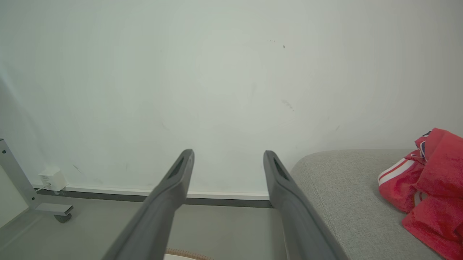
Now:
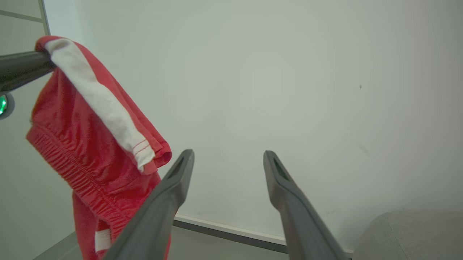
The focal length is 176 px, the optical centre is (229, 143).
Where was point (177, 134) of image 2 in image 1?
[111, 104]
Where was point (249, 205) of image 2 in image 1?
[196, 171]
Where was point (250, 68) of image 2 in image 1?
[183, 29]
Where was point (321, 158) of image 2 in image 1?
[255, 121]
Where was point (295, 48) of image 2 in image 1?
[226, 10]
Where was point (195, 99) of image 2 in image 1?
[127, 63]
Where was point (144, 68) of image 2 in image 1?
[62, 27]
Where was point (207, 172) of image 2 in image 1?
[150, 143]
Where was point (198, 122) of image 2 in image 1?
[133, 90]
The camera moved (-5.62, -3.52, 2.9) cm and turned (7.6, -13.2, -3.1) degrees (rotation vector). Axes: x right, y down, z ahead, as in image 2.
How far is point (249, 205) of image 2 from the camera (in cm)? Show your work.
Same point in image 1: (196, 171)
Lens distortion: small
Without the rotation = (196, 171) rotated by (-7.6, 13.2, 3.1) degrees = (234, 194)
Parallax in x = 234 - 249 = -15 px
Pixels from centre = 234 - 229 = 5 px
Depth = (focal length * move right - pixels from centre * move ahead) / parallax = (176 * (-5.62) - 5 * 2.9) / (-15) = (-989.12 - 14.5) / (-15) = -1003.62 / (-15) = 66.9 cm
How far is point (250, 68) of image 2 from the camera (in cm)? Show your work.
Same point in image 1: (183, 29)
Lens distortion: small
Without the rotation = (183, 29) rotated by (-7.6, 13.2, 3.1) degrees = (231, 61)
Parallax in x = 231 - 250 = -19 px
Pixels from centre = 231 - 229 = 2 px
Depth = (focal length * move right - pixels from centre * move ahead) / parallax = (176 * (-5.62) - 2 * 2.9) / (-19) = (-989.12 - 5.8) / (-19) = -994.92 / (-19) = 52.4 cm
